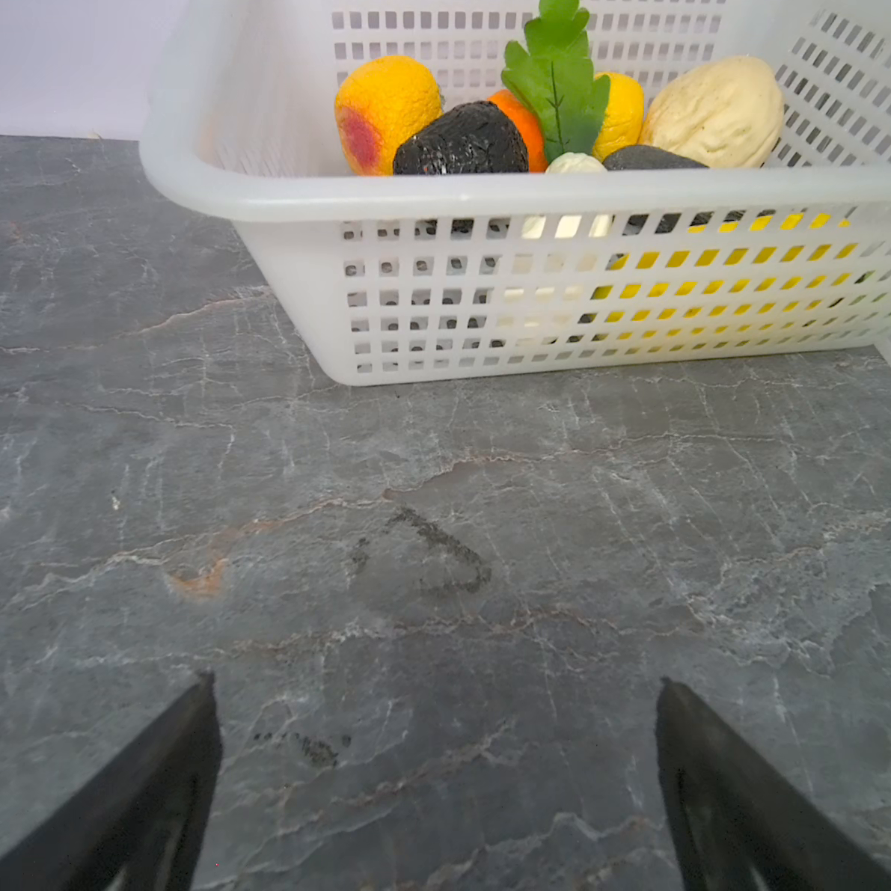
**In the frame, is the food @ (x=391, y=103) left or right of the gripper jaws?**
left

**Considering only down and up in the image, which one backs the gripper off from the food @ (x=391, y=103)?**
down

